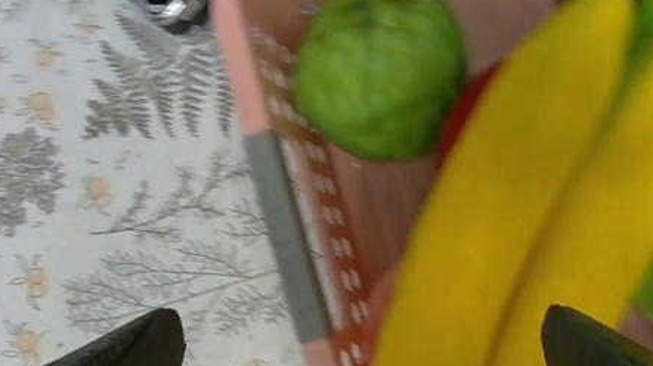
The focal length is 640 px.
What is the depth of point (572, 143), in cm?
17.9
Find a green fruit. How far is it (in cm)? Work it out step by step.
Location: (383, 52)
Edges: (305, 33), (452, 100)
Apparent span = √((452 − 305)² + (100 − 33)²) = 162 px
Real span ≈ 6.3 cm
Distance = focal length × real span / apparent span = 640 × 6.3 / 162 = 24.9 cm
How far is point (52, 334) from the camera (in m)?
0.347
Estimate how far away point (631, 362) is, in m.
0.105
